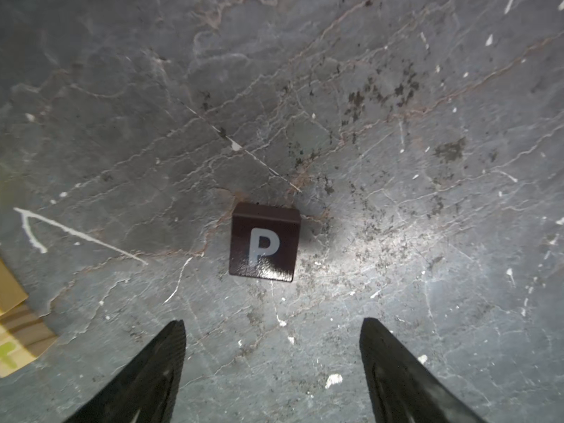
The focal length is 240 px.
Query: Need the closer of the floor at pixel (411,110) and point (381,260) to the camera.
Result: floor at pixel (411,110)
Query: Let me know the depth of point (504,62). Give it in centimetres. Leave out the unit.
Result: 9.5
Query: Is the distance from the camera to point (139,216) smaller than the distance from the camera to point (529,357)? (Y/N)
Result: Y
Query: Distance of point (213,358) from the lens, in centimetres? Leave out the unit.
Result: 14.5
